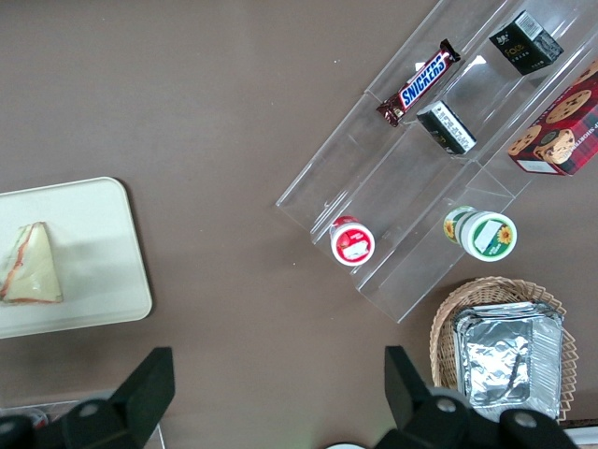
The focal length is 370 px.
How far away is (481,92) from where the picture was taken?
573mm

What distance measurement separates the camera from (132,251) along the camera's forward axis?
63.7cm

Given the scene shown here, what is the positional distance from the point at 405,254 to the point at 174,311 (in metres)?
0.414

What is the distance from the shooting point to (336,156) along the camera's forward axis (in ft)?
1.974

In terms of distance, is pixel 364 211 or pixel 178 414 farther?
pixel 178 414

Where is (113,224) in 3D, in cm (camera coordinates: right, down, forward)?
(-32.3, 0.5, 62.9)

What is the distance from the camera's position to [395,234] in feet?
2.018

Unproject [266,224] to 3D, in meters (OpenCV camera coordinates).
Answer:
(-0.064, 0.005, 0.626)

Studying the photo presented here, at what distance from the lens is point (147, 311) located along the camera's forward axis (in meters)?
0.655

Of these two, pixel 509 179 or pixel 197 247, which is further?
pixel 197 247

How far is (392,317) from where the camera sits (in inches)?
24.88

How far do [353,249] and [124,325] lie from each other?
1.565 ft

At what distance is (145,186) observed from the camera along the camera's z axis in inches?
24.31

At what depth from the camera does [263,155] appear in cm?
60.4

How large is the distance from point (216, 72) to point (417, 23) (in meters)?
0.314

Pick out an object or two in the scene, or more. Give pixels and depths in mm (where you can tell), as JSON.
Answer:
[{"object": "sandwich", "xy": [30, 267]}, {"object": "cream tray", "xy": [104, 243], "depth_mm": 636}]

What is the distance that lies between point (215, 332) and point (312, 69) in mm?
475

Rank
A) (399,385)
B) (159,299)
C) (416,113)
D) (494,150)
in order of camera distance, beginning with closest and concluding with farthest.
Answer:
(399,385)
(416,113)
(494,150)
(159,299)
